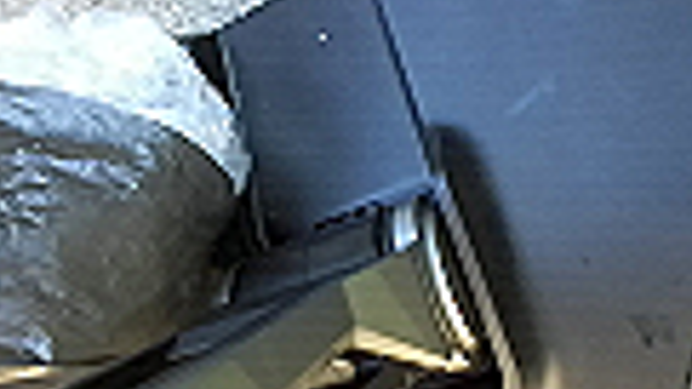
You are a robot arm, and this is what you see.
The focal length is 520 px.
### Is the spot at pixel (454, 111) or the spot at pixel (363, 48) the nearer one?
the spot at pixel (454, 111)

### Using depth, how far is the spot at pixel (128, 323) from the spot at pixel (363, 48)?
about 29.6cm

### Compute the depth of the spot at pixel (460, 317) in camera coordinates.
about 32.4cm

### What's the camera depth reading for the spot at pixel (683, 254)?
about 32.8cm

### Estimate the true distance between the spot at pixel (683, 254) and the spot at pixel (660, 117).
about 9.3cm

### Range to the spot at pixel (128, 323)?
about 32.8cm

